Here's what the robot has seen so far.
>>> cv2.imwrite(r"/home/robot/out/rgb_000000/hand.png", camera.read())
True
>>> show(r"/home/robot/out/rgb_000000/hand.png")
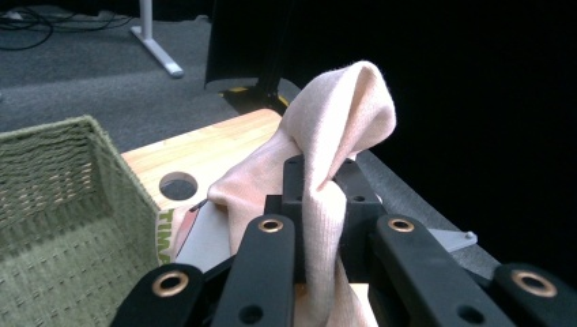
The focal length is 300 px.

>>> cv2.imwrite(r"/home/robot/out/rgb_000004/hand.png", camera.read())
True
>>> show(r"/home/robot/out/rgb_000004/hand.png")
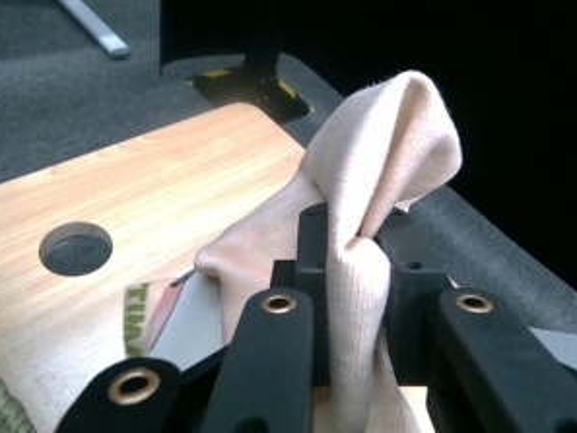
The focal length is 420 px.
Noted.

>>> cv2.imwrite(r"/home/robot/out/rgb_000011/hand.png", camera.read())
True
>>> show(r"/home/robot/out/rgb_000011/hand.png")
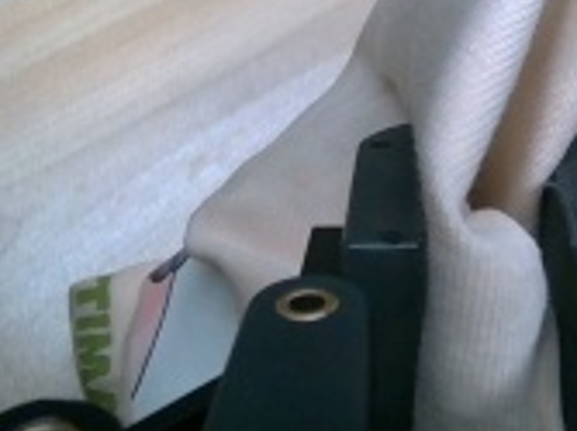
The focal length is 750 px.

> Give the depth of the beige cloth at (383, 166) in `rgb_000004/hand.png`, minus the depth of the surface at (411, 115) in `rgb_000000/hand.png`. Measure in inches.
-44.5 inches
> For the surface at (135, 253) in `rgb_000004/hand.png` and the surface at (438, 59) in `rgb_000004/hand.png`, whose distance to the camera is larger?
the surface at (438, 59) in `rgb_000004/hand.png`
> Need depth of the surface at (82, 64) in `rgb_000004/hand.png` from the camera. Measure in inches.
54.2 inches
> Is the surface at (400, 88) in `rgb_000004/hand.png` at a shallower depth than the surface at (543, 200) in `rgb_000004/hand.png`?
yes
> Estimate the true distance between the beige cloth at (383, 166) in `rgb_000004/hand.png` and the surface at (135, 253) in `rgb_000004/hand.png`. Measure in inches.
11.3 inches
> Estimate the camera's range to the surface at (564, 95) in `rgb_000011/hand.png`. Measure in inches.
3.5 inches
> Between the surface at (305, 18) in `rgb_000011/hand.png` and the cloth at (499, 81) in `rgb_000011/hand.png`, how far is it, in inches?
7.0 inches
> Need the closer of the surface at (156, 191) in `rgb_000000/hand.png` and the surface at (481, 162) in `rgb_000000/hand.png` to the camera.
the surface at (156, 191) in `rgb_000000/hand.png`
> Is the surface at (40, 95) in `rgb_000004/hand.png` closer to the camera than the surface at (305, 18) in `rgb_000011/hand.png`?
no
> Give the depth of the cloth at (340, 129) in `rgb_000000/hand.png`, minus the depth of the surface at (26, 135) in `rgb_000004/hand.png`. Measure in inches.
-41.3 inches
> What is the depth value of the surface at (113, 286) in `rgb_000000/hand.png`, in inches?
11.4 inches
